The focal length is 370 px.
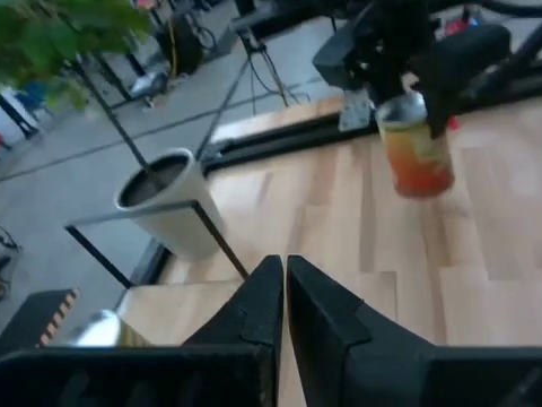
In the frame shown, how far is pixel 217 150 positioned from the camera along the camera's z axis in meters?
0.771

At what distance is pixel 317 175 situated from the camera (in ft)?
1.977

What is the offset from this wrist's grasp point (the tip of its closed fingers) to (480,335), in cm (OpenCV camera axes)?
(18.6, 9.9, 22.9)

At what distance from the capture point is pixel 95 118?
4832 millimetres

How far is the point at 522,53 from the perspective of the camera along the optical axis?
504mm

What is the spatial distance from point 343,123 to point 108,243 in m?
2.243

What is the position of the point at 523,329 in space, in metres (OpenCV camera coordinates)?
(0.221, 0.110, 0.329)

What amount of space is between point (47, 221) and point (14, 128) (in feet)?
10.468

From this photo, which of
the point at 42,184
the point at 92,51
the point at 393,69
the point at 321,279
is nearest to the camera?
the point at 321,279

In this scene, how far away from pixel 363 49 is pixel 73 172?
4037 millimetres

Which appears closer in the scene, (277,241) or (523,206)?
(523,206)

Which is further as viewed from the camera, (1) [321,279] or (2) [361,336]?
(1) [321,279]

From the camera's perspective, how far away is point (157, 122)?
12.285ft

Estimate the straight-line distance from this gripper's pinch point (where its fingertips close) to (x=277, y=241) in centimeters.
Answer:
42.2

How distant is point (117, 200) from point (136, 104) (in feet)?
14.653

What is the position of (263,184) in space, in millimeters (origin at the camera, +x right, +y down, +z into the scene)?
(-14, -33, 645)

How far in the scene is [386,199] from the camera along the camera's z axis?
0.505m

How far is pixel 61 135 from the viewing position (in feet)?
16.308

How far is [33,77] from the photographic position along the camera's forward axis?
399 millimetres

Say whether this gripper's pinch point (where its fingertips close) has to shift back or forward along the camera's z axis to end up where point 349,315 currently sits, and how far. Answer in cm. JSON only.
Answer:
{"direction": "back", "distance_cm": 4.1}

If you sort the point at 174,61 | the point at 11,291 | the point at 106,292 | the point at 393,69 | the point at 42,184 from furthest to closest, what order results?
1. the point at 174,61
2. the point at 42,184
3. the point at 11,291
4. the point at 106,292
5. the point at 393,69

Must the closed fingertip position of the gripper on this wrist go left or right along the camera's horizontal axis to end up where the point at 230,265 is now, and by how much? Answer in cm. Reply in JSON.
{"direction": "left", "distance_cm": 6.3}

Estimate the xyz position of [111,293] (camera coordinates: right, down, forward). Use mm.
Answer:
(-927, 520, 2057)

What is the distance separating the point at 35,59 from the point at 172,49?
4.625m

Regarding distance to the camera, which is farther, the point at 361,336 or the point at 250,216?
the point at 250,216

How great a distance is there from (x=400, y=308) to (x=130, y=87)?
5043 millimetres

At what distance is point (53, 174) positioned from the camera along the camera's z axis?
3920 mm
